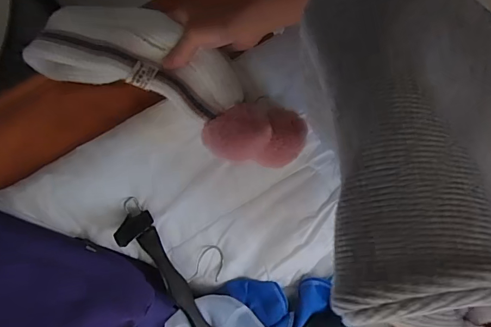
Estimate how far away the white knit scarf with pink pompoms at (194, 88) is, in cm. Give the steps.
Edges: (48, 17), (307, 135)
Physical size ≈ 34.1 cm
Size in the image = sqrt((307 - 48)^2 + (135 - 17)^2) = 285 px
Focal length ≈ 400 px
Depth = focal length * physical size / size in the image = 400 * 34.1 / 285 = 47.9 cm
